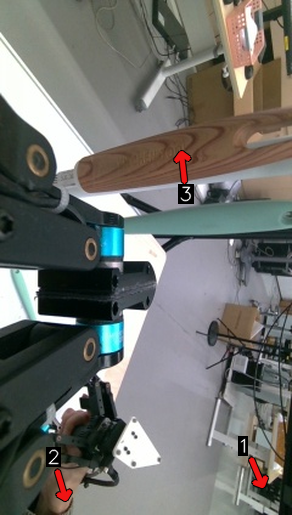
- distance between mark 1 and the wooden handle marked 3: 589cm.
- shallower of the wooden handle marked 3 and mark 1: The wooden handle marked 3.
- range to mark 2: 37cm.
